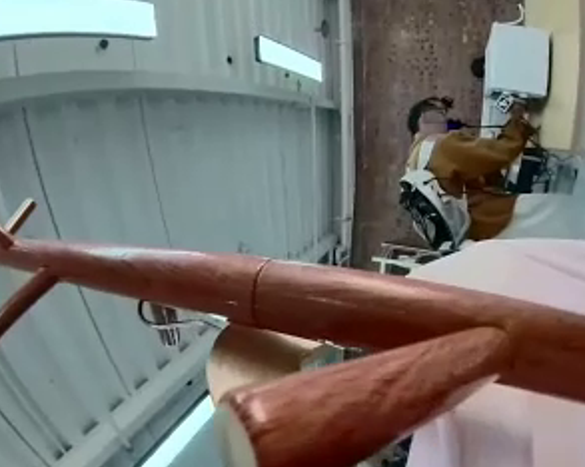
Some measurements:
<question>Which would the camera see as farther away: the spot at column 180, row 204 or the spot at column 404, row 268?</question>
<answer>spot at column 404, row 268</answer>
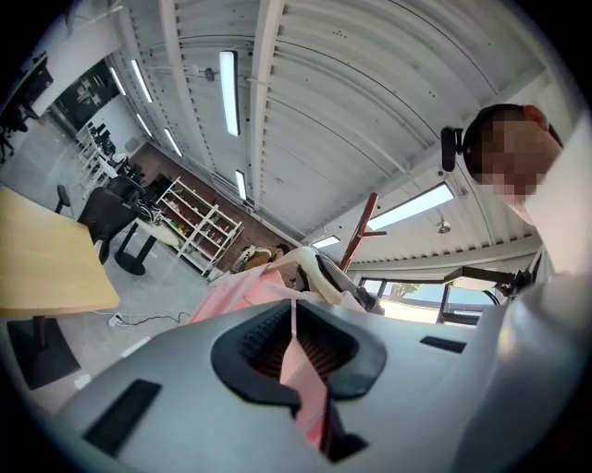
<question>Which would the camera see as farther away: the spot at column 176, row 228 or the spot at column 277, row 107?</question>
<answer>spot at column 176, row 228</answer>
